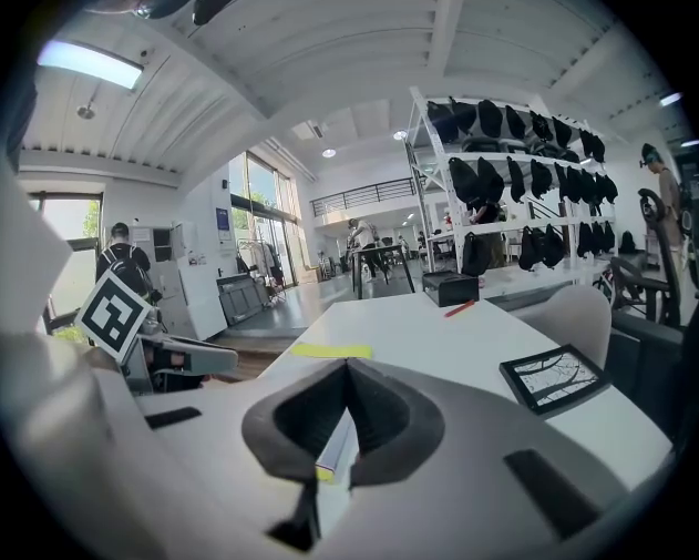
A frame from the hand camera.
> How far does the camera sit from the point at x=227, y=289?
7.1 feet
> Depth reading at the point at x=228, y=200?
8.7 feet
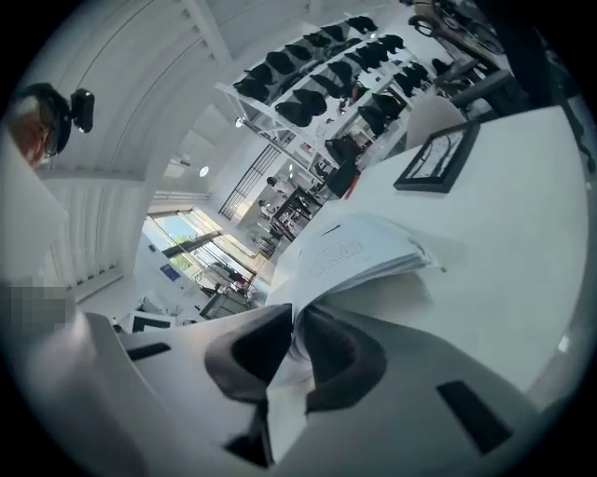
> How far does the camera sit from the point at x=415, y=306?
0.3 feet
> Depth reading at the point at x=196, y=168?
14.5 feet
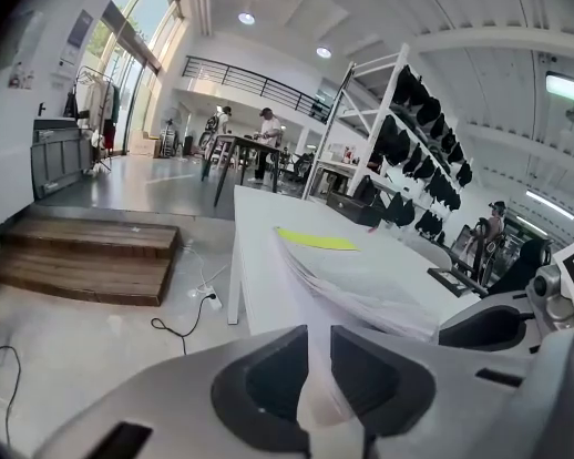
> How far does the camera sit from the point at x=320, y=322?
0.5 feet
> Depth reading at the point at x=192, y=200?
5.4 feet
